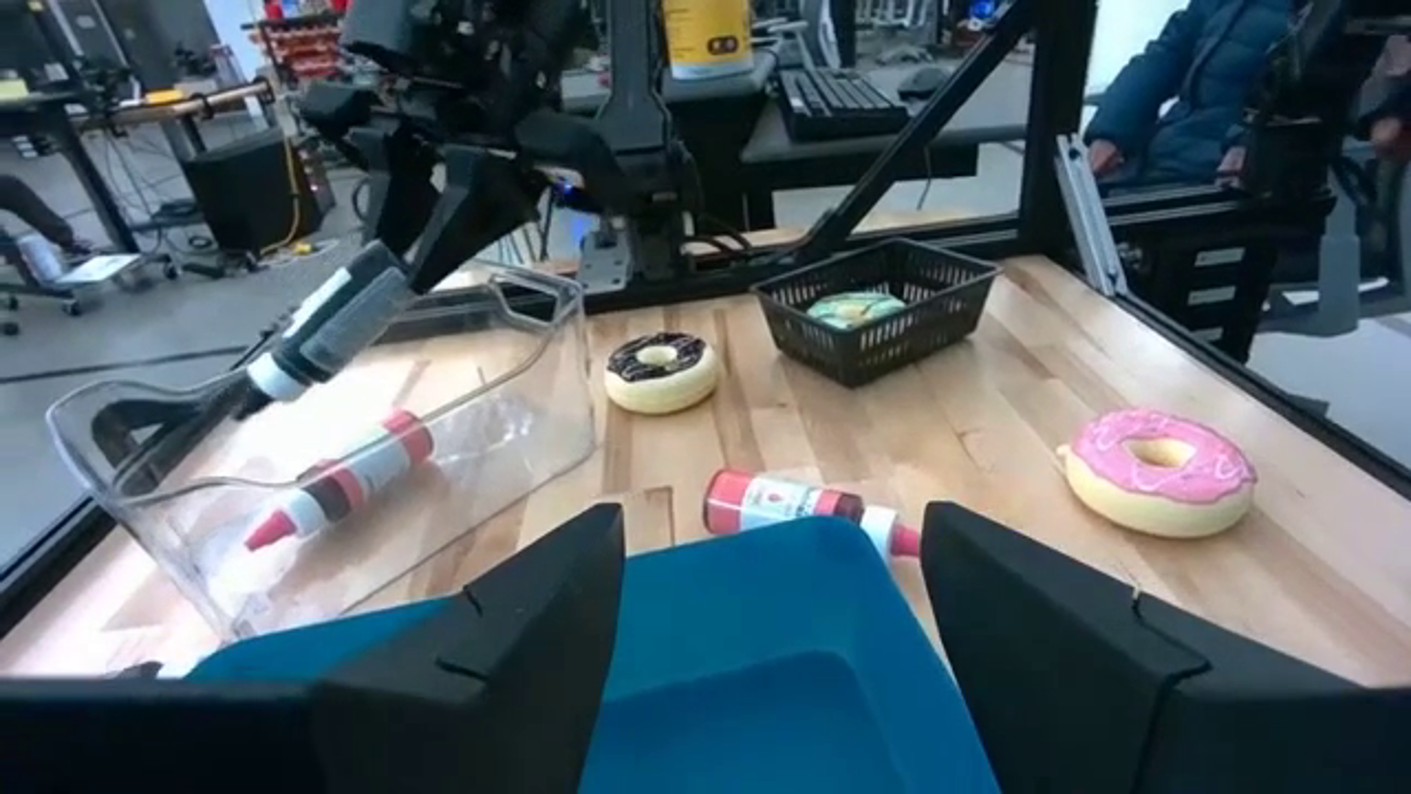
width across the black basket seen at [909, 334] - 6.6 inches
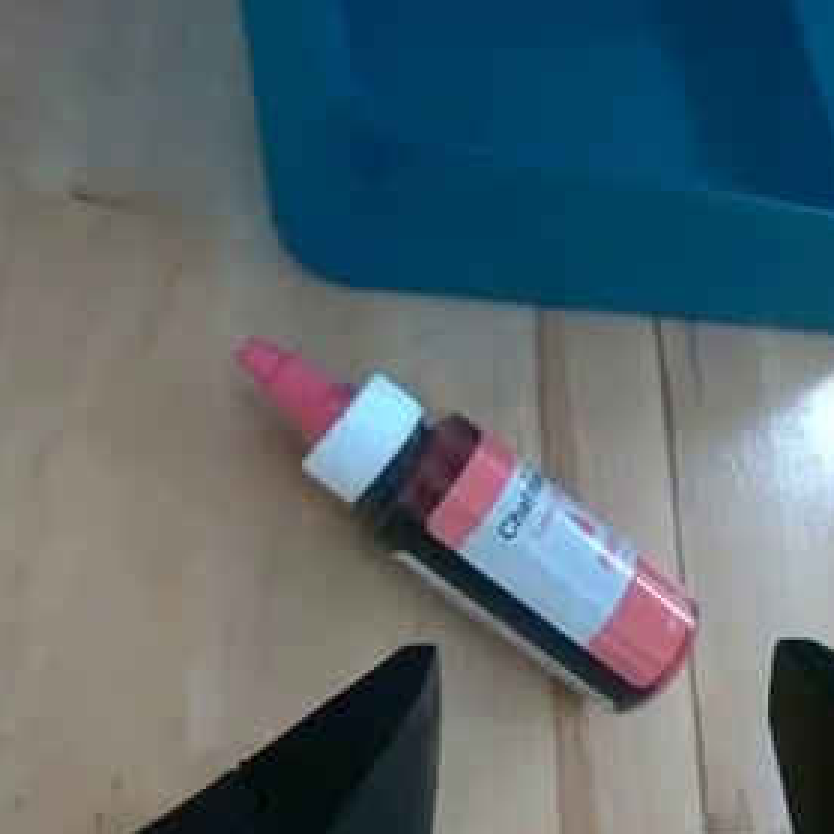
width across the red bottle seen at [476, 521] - 1.3 inches
